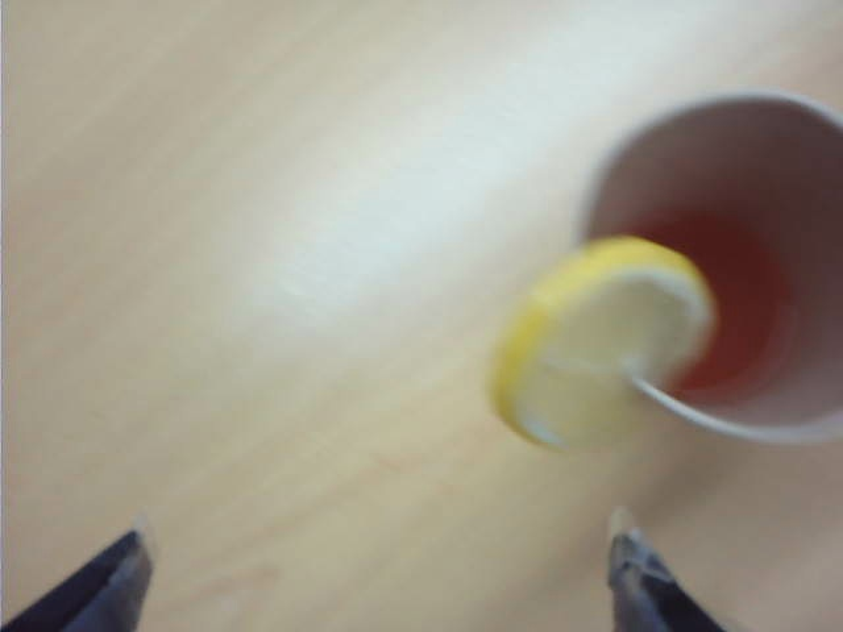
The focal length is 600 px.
Measured only along the gripper's pointing direction, how far away from the fingertips is the slice at pixel (599, 340)? The forward offset of the slice at pixel (599, 340) from the gripper's fingertips along the tool axis is 1.5 in.
Move the end effector until it points at the slice at pixel (599, 340) — how far in each direction, sideways and vertical? In the wrist camera view, aligning the jaws with the slice at pixel (599, 340) takes a move of 1.7 in to the right and 0.7 in up.
Find the distance between the cup at pixel (738, 263) and the camera. From where the picture was taken, the cup at pixel (738, 263) is about 7.5 in away.
What lateral and vertical jog brings the TCP onto the line toward the cup at pixel (738, 263)? To face the cup at pixel (738, 263) head-on, the hand should translate 4.1 in to the right and 0.1 in up.
